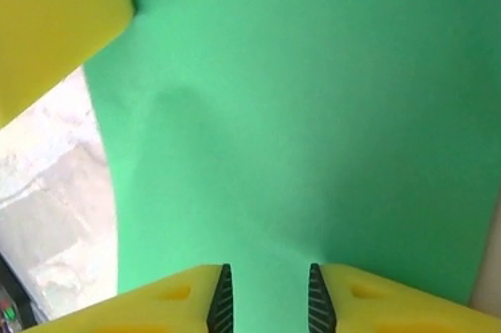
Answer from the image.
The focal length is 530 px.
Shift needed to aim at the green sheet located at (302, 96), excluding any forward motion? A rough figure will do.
Right by 0.01 meters, then up by 0.03 meters.
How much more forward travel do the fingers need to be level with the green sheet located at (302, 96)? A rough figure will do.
Approx. 0.01 meters.
